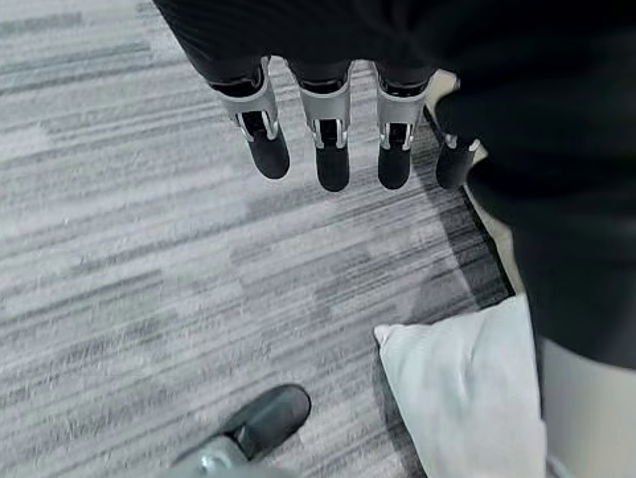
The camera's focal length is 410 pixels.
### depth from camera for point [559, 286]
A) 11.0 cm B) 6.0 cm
B

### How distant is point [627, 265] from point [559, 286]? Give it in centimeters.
1.0 cm

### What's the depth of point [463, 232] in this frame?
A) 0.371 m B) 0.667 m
B

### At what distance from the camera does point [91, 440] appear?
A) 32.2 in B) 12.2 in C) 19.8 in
C

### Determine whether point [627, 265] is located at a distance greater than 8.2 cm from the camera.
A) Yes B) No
B

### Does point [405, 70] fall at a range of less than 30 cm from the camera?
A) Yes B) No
A

